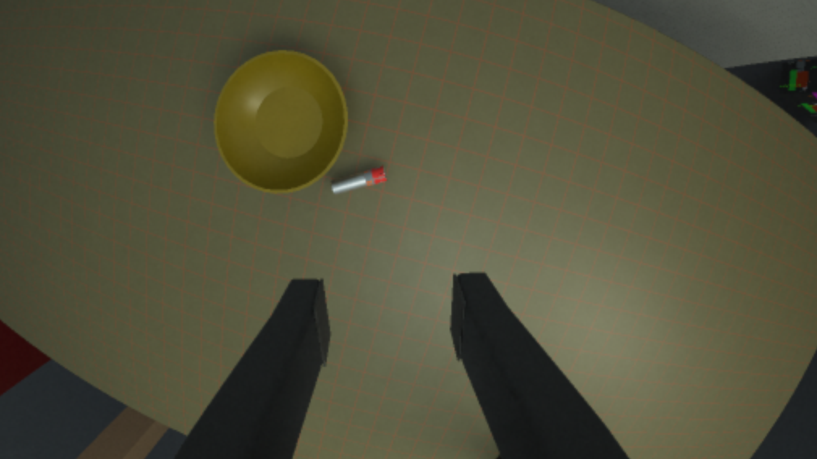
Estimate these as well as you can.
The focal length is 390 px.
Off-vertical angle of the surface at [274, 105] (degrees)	90
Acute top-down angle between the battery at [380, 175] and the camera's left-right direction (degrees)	15
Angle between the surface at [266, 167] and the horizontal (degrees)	44
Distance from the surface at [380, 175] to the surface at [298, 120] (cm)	9
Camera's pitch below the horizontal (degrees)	76
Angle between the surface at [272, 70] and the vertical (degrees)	40
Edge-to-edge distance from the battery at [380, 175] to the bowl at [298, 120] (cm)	2
